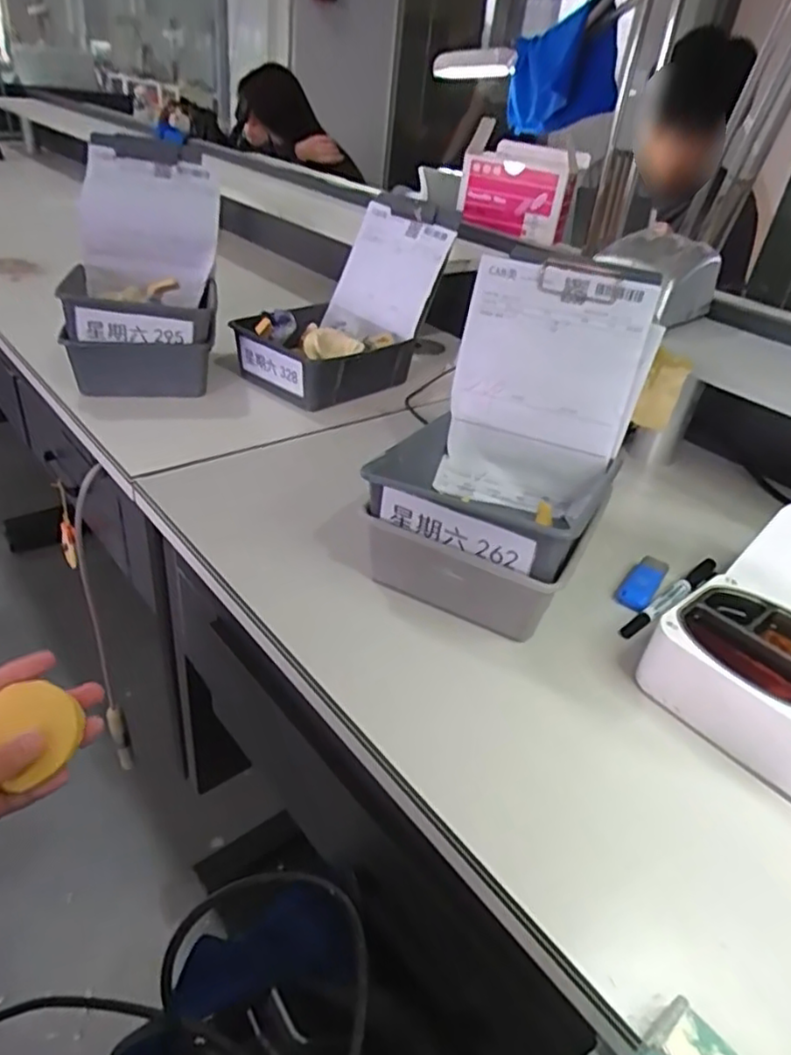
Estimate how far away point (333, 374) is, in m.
0.752
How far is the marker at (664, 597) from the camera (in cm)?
52.1
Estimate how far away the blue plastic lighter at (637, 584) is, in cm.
53.0
